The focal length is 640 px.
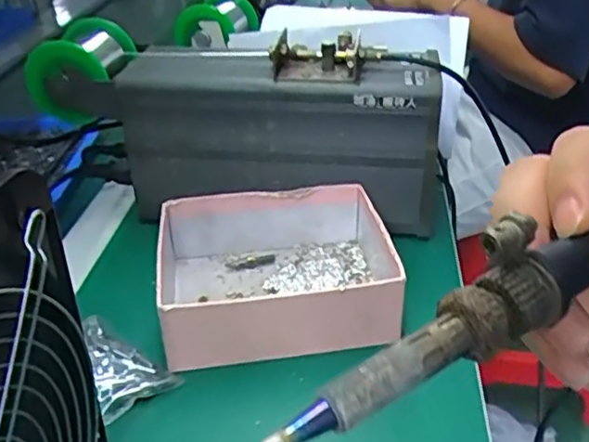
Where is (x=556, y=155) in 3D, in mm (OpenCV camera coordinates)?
(89, -22, 215)

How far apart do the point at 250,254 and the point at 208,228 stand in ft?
0.133

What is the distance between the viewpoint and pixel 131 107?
518mm

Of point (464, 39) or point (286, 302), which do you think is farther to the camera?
point (464, 39)

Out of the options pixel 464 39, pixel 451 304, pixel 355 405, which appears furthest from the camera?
pixel 464 39

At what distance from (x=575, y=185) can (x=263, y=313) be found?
240mm

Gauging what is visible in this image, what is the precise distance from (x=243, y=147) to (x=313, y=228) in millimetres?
87

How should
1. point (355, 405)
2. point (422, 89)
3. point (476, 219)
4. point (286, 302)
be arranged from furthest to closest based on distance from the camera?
point (476, 219) > point (422, 89) > point (286, 302) > point (355, 405)

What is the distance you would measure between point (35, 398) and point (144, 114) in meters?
0.313

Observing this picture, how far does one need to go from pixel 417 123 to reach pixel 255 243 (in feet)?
0.533

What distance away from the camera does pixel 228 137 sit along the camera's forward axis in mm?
516

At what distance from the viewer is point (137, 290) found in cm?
49.4

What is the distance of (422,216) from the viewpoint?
52.5 centimetres

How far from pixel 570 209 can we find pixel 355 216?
1.076 feet

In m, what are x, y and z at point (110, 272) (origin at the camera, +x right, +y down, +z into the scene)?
(-0.147, 0.041, 0.515)

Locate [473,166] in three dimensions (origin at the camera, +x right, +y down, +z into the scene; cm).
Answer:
(26.5, -8.0, 93.9)

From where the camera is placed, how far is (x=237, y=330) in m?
0.407

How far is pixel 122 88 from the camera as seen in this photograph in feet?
1.633

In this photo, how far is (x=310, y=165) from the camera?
0.513 meters

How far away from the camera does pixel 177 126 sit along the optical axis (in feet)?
1.688

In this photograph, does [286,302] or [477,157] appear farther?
[477,157]

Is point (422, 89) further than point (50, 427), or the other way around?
point (422, 89)

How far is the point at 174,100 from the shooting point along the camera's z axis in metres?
0.501
